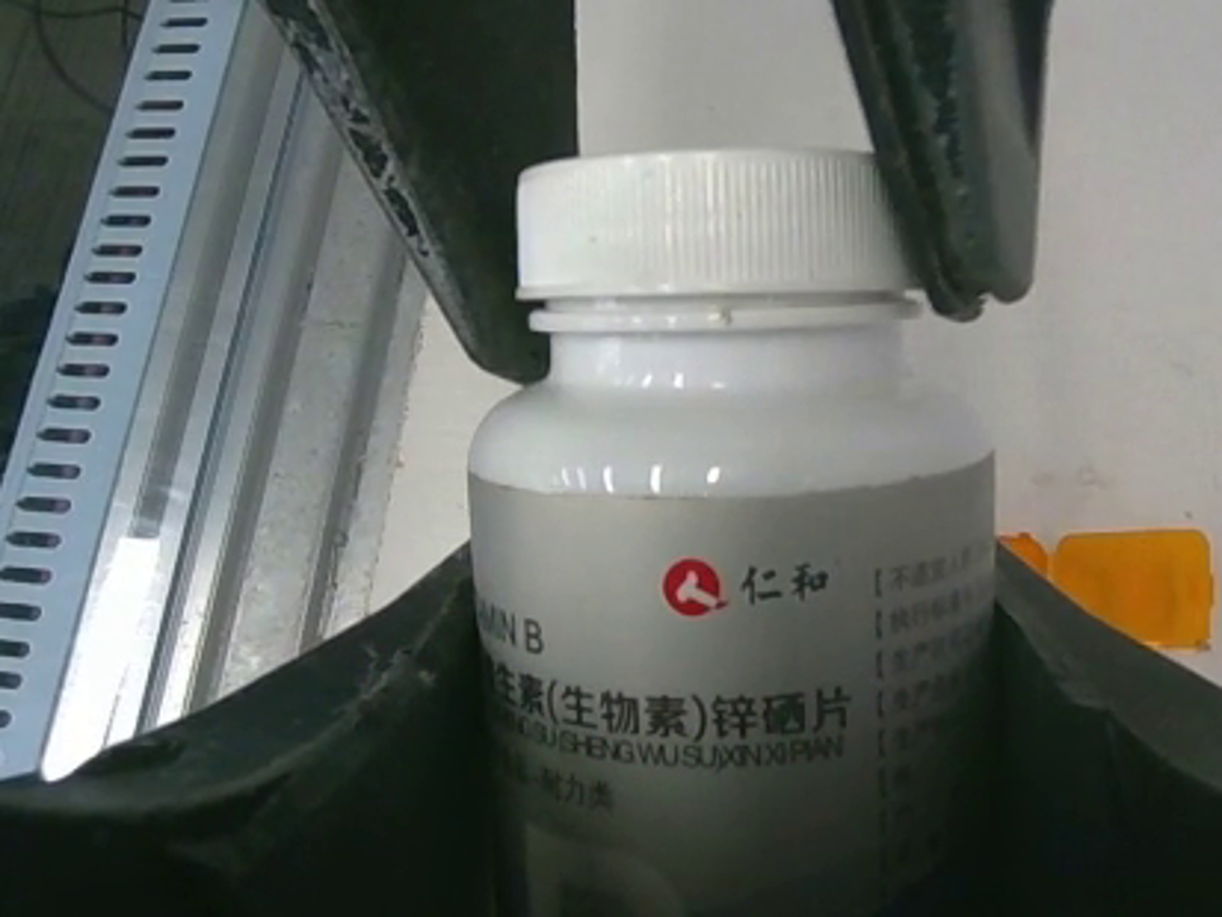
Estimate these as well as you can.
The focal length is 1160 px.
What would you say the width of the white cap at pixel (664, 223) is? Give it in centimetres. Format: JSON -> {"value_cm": 1.2}
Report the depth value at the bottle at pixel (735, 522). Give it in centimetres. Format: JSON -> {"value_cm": 9.0}
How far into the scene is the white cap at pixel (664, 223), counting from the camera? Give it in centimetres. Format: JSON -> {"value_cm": 9.3}
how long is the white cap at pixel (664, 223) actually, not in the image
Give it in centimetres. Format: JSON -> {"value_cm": 3.3}
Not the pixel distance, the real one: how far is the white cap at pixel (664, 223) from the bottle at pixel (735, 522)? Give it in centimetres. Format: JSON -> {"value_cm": 2.5}
